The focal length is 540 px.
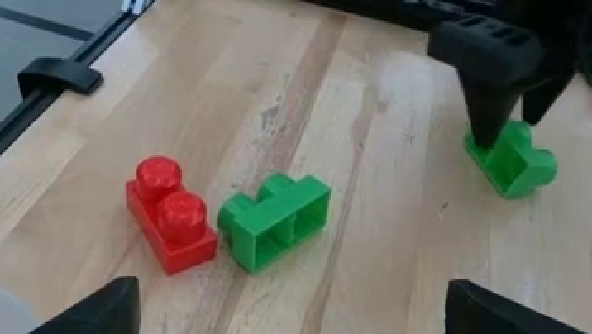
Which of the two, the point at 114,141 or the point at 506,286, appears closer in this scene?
the point at 506,286

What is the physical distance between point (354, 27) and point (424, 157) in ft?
0.632

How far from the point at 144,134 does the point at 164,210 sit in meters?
0.112

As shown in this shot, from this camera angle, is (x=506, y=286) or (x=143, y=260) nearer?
(x=143, y=260)

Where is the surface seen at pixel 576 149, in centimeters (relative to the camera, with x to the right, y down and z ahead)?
(22.4, -1.3, 45.3)

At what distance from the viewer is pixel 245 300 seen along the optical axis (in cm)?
29.1

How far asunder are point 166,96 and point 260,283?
0.184 m

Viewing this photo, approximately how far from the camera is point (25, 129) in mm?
360

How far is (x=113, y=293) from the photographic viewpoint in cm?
9.1

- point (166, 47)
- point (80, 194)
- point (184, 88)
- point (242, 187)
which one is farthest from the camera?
point (166, 47)

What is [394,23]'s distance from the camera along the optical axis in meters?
0.566

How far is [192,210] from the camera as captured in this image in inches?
11.20

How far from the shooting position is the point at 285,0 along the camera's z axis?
22.32 inches

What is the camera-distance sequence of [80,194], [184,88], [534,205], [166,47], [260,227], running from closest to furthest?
[260,227]
[80,194]
[534,205]
[184,88]
[166,47]

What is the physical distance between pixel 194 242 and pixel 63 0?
6.981 ft

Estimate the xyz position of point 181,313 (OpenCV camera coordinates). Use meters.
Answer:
(-0.062, 0.079, 0.277)

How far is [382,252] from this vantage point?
33.5 cm

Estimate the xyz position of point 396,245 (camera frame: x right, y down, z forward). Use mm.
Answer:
(62, 50, 342)

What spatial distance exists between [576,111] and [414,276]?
0.271m

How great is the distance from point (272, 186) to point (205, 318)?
0.093 metres

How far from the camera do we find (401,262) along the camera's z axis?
13.08 inches

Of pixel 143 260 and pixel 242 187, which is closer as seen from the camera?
pixel 143 260

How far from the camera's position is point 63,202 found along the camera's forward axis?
31.8cm
